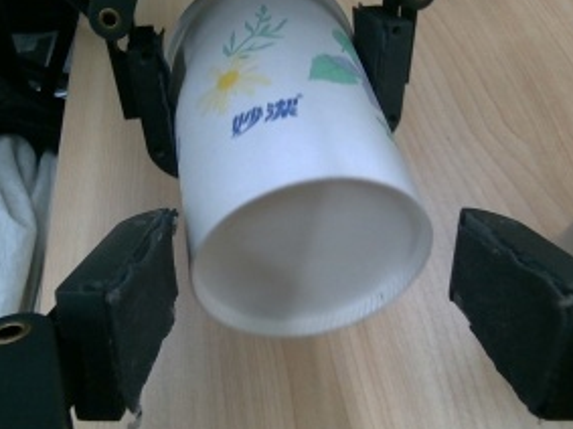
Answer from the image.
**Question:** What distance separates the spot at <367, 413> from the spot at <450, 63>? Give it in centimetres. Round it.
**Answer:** 20 cm

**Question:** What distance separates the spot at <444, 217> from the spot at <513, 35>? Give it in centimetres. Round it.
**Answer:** 14 cm

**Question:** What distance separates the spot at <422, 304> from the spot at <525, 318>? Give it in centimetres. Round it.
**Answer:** 12 cm

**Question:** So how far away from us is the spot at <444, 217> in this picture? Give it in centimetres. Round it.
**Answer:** 21 cm

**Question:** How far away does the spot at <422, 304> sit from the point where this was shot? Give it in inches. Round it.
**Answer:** 8 in

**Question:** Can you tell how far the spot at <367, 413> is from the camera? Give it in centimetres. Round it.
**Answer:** 17 cm

